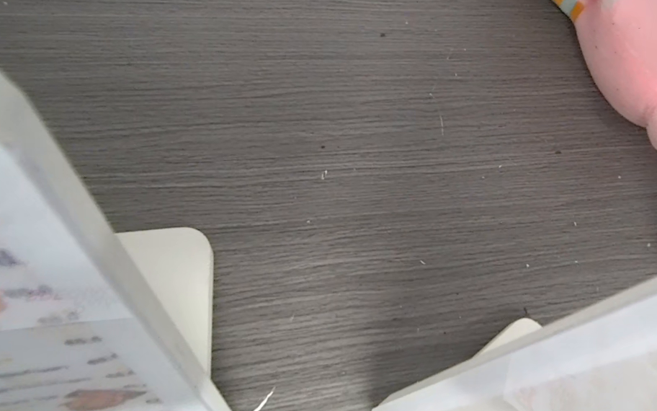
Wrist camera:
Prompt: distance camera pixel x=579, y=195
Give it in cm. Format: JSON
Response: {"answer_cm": 29.1}

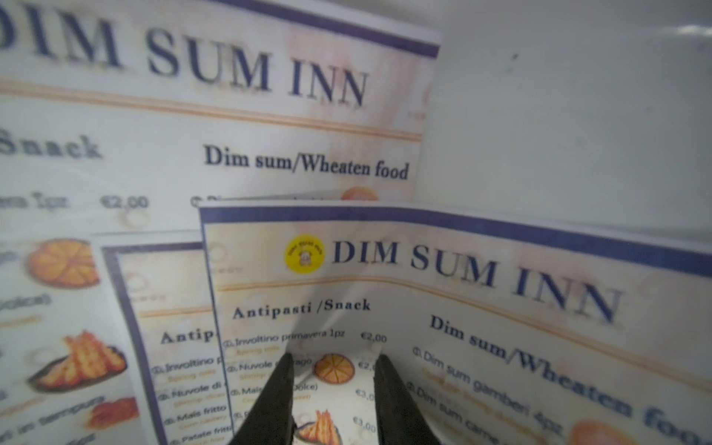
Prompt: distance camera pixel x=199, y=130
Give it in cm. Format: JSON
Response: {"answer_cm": 6.1}

